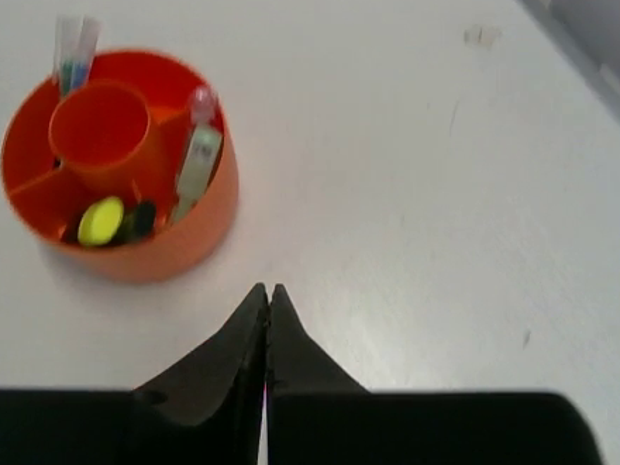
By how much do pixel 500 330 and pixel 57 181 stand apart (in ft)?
1.062

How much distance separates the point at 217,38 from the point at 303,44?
78mm

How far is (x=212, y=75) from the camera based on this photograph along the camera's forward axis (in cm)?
48.3

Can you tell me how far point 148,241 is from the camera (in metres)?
0.326

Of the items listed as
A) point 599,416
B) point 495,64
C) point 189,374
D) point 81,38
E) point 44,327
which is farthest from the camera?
point 495,64

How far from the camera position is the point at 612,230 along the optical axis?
42.7cm

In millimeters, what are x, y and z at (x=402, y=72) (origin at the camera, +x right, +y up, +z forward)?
(80, 138, 481)

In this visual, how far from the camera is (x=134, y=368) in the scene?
396 mm

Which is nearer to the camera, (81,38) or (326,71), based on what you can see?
(81,38)

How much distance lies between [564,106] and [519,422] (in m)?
0.491

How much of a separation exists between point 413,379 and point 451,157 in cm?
18.1

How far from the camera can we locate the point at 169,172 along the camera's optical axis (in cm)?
36.8

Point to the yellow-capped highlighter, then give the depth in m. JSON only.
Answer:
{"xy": [100, 223], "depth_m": 0.314}

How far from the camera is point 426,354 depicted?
397mm

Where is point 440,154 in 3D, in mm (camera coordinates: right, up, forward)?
(106, 63, 452)

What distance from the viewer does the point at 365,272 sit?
419mm

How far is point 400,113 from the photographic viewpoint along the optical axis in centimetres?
46.6

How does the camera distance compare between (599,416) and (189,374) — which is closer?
(189,374)
